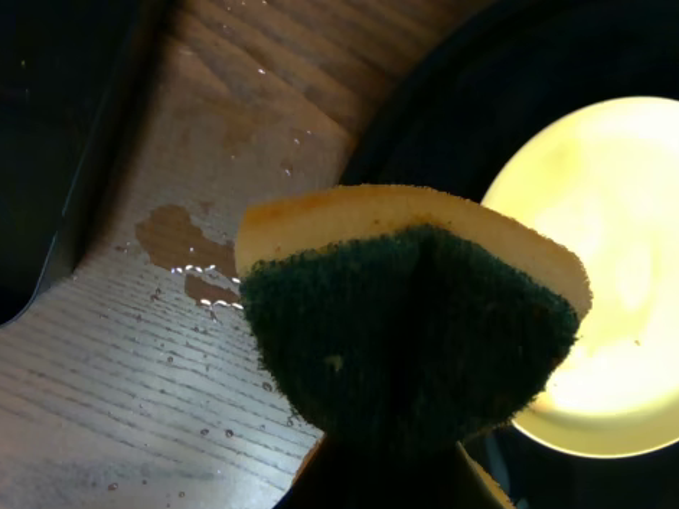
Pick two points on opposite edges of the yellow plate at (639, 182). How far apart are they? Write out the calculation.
Physical size ≈ 19.3 cm
Edge pixels: (619, 100), (668, 444)
Size in the image = √((668 - 619)² + (444 - 100)²) = 347 px
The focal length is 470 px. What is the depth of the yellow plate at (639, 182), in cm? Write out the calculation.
Depth = focal length · physical size / size in the image = 470 · 19.3 / 347 = 26.1 cm
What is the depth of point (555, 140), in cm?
23.6
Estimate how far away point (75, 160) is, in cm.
21.0
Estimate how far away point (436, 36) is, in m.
0.228
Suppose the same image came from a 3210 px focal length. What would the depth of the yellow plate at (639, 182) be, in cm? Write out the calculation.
Depth = focal length · physical size / size in the image = 3210 · 19.3 / 347 = 178.5 cm
